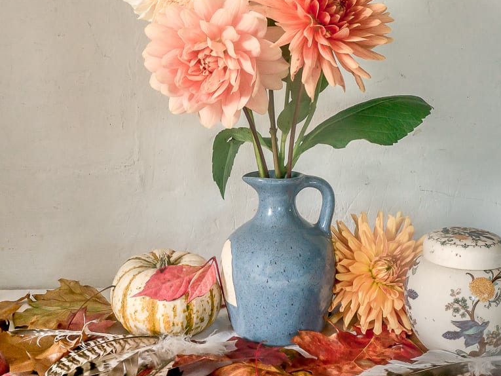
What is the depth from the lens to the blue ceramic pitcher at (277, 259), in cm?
86.3
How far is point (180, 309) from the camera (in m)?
0.893
